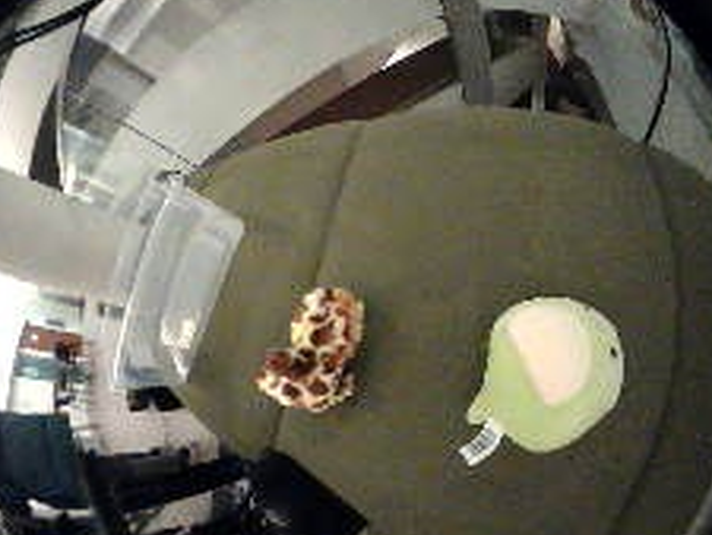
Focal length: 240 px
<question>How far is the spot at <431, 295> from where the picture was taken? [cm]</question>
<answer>30.0</answer>
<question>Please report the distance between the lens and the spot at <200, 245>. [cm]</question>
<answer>40.8</answer>
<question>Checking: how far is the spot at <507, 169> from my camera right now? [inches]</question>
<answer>12.4</answer>
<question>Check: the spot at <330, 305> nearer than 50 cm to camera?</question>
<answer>Yep.</answer>
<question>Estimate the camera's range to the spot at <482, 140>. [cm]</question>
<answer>35.1</answer>
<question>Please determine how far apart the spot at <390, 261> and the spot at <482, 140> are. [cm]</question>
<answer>26.0</answer>
